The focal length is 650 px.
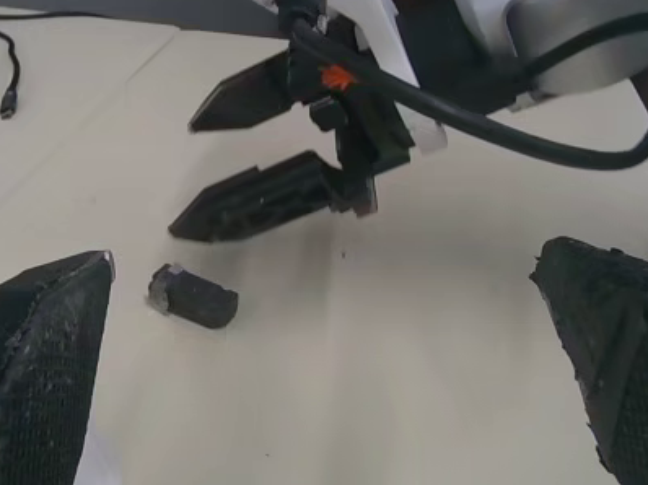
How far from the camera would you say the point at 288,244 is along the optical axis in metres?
0.32

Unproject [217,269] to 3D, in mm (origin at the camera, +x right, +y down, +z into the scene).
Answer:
(-50, 13, 302)

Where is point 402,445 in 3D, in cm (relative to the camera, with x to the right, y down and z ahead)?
(2.9, 7.4, 24.1)

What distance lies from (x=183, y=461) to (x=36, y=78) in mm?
350

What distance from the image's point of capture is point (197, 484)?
0.718ft

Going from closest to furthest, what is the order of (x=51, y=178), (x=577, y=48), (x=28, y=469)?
(x=28, y=469), (x=577, y=48), (x=51, y=178)

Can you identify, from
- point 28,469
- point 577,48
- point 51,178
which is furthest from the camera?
point 51,178

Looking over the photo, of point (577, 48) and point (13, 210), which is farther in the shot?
point (13, 210)

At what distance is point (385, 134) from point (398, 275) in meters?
0.09

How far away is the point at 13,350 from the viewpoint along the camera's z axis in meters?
0.07

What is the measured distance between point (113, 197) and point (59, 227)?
34 mm

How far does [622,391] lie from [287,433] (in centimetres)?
17.2

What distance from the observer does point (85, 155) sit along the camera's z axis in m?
0.38

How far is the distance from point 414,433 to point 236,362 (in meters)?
0.07

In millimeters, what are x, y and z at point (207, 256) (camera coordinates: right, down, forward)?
(-56, 7, 308)

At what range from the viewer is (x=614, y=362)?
0.279 feet

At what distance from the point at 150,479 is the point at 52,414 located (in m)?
0.16

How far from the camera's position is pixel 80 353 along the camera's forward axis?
0.284ft

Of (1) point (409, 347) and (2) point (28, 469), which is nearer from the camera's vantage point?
(2) point (28, 469)

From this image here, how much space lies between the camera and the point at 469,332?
0.945 ft

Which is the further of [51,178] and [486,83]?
[51,178]

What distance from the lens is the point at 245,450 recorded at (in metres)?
0.23

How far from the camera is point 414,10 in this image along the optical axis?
24.3cm
